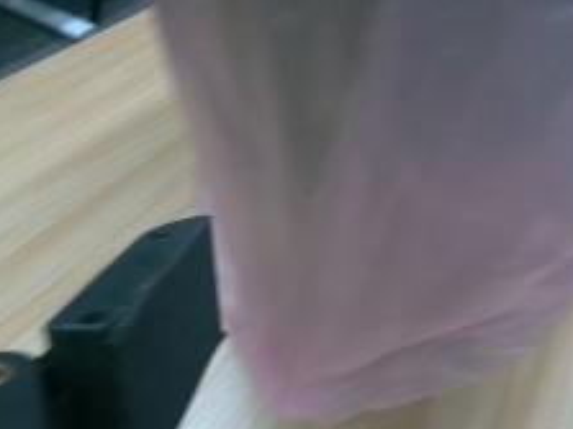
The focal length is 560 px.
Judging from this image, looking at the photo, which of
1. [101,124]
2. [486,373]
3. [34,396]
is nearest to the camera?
[34,396]

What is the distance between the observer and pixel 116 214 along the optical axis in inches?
12.13

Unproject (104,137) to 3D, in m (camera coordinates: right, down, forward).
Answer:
(-0.107, -0.046, 0.356)

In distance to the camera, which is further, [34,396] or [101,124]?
[101,124]

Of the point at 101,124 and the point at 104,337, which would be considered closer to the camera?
the point at 104,337

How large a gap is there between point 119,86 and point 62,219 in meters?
0.124

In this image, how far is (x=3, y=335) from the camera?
0.260 m

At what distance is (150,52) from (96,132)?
3.75 inches

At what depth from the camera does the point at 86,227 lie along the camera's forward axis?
30.3 centimetres

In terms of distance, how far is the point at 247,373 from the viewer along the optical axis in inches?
9.23

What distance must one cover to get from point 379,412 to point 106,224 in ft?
0.562

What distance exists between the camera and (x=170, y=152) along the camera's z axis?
0.342 metres

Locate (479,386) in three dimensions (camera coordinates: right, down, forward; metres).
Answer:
(0.080, 0.071, 0.219)

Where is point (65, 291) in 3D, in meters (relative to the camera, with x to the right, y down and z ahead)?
(-0.101, 0.036, 0.275)

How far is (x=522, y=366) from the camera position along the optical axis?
0.223m

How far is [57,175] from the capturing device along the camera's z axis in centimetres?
33.4

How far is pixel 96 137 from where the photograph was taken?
14.05 inches

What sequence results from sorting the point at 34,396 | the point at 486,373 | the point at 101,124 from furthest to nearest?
the point at 101,124, the point at 486,373, the point at 34,396

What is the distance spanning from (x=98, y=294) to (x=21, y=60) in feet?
6.065

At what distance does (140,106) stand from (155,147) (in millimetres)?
45

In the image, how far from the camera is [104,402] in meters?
0.070

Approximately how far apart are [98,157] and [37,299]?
0.328 ft
